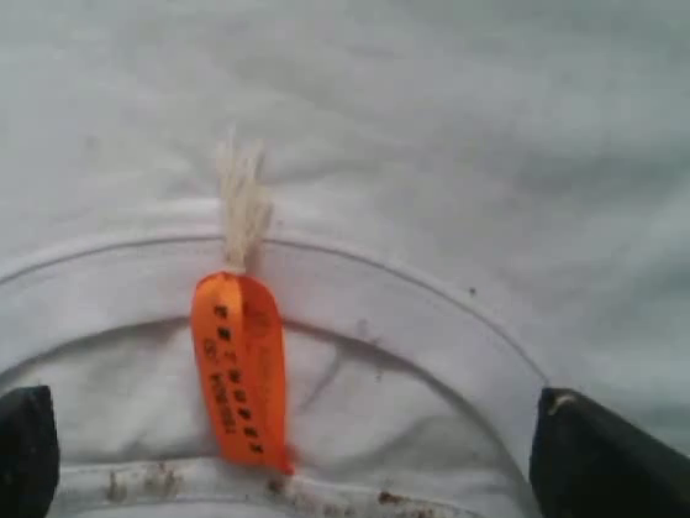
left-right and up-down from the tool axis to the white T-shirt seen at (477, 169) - Right by 0.04 metres; up by 0.04 metres.
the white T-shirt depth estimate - 0.14 metres.
